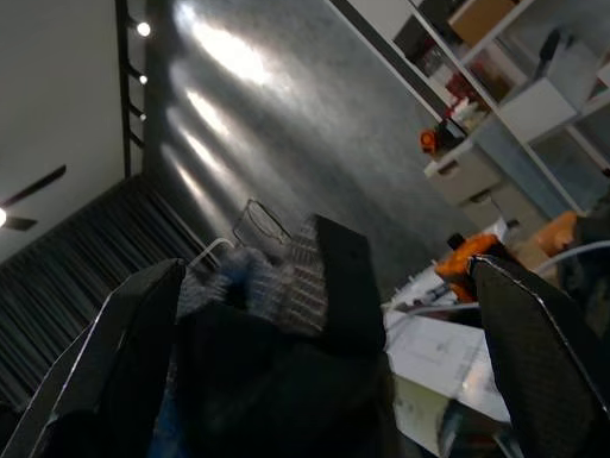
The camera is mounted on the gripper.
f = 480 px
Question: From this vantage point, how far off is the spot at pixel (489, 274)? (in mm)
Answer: 101 mm

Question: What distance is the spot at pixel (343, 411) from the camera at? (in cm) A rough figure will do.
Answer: 10 cm

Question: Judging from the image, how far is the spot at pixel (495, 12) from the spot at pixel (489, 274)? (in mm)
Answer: 1402 mm

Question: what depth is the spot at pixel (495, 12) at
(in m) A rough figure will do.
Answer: 1.28 m

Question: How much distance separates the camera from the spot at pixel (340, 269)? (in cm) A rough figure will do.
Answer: 12 cm

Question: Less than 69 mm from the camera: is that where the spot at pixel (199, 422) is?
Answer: No

